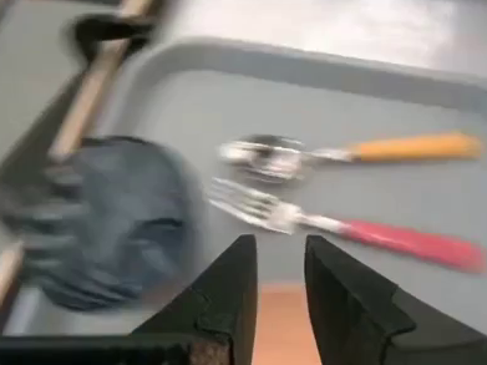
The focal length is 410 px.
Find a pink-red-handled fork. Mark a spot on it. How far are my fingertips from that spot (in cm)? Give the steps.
Where the fingertips would meet: pixel (282, 252), depth ≈ 11.0 cm
Pink-red-handled fork: pixel (248, 203), depth ≈ 34.9 cm
Ahead = object depth - fingertip depth = 34.9 - 11.0 = 23.9 cm
Right of the fingertips ≈ -0.7 cm
Down from the fingertips ≈ 0.0 cm
Total distance = √(ahead² + right² + down²) = √(23.9² + (-0.7)² + 0.0²) = 23.9 cm
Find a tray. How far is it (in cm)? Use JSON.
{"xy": [207, 91], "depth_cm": 41.2}
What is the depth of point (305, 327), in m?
0.307
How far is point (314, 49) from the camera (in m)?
0.424
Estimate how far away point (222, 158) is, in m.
0.379
